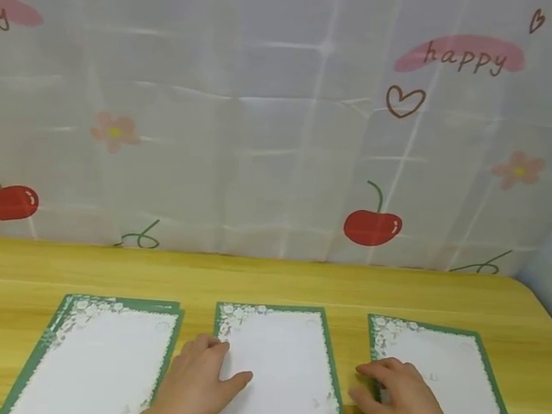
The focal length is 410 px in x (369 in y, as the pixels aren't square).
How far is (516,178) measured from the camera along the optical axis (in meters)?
0.632

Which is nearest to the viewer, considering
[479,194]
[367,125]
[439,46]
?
[439,46]

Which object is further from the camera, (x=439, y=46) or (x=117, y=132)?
(x=117, y=132)

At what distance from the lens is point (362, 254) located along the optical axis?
73.1cm

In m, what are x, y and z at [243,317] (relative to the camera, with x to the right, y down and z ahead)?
(-0.050, 0.183, 0.617)

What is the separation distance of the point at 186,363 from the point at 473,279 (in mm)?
533

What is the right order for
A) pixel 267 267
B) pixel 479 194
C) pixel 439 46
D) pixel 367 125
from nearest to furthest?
pixel 439 46, pixel 367 125, pixel 479 194, pixel 267 267

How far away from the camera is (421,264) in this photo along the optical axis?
74.3 cm

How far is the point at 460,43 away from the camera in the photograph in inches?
19.56

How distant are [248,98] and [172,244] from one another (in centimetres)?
32.6

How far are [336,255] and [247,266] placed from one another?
6.26 inches

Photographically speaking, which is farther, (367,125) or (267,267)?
(267,267)

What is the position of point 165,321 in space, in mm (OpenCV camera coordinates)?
(-161, 184, 593)

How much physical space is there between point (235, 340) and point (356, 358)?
0.559 feet

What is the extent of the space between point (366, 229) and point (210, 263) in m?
0.273

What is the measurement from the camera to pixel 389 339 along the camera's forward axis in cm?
61.2

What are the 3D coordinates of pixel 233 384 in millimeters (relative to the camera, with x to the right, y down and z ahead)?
(-49, 225, 472)

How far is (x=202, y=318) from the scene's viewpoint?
60.7cm

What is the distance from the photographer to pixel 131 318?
1.925 feet

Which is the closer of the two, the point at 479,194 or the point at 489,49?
the point at 489,49

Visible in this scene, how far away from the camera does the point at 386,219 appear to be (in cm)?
68.3

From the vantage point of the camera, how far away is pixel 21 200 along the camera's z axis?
0.650m

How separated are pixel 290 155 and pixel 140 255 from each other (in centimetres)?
32.4
